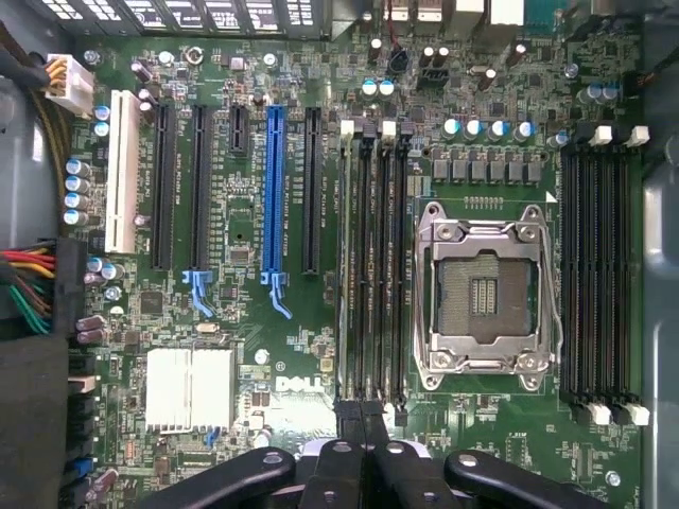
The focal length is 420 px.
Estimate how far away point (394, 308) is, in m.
0.229
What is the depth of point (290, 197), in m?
0.232
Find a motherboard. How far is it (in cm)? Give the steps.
Pixel: (359, 216)
Opposite edges: (88, 265), (639, 265)
Apparent size = 639 - 88 = 551 px
Physical size ≈ 30.4 cm
Depth = focal length · physical size / apparent size = 420 · 30.4 / 551 = 23.2 cm
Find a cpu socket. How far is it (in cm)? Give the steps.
Pixel: (484, 301)
Opposite edges: (487, 373), (489, 220)
Apparent size = √((489 - 487)² + (373 - 220)²) = 153 px
Physical size ≈ 8.3 cm
Depth = focal length · physical size / apparent size = 420 · 8.3 / 153 = 22.8 cm
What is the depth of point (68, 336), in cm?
21.3
